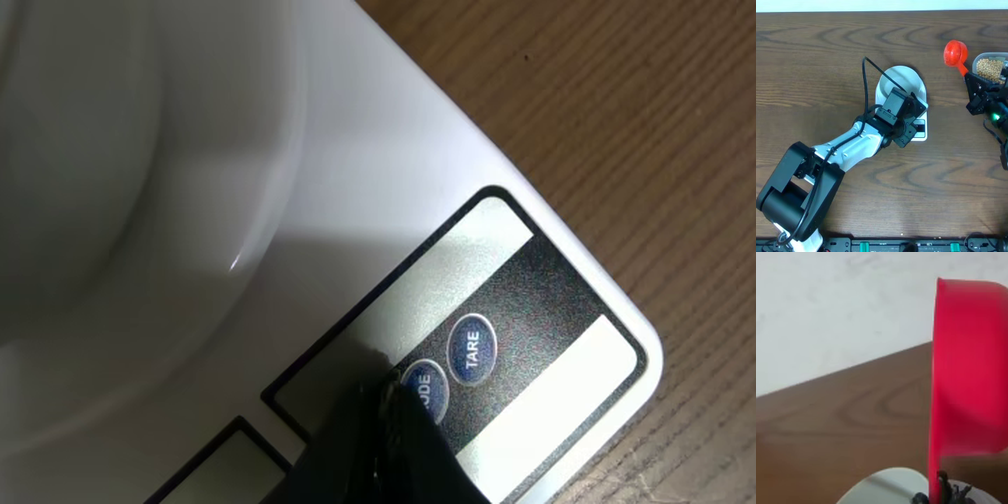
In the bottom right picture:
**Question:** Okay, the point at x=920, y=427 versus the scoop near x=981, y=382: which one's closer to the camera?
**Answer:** The scoop near x=981, y=382 is closest.

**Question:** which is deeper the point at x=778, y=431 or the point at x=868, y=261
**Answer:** My answer is the point at x=778, y=431.

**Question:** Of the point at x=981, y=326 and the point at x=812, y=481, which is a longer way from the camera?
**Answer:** The point at x=812, y=481, I'd say.

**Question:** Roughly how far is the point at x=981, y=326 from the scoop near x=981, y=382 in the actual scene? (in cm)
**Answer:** ~1.4 cm

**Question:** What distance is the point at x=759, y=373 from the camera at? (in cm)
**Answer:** It's roughly 84.5 cm from the lens.

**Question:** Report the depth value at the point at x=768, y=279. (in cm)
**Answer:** 62.5 cm from the camera.

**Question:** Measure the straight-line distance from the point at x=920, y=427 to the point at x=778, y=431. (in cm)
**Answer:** It's about 33.7 cm.

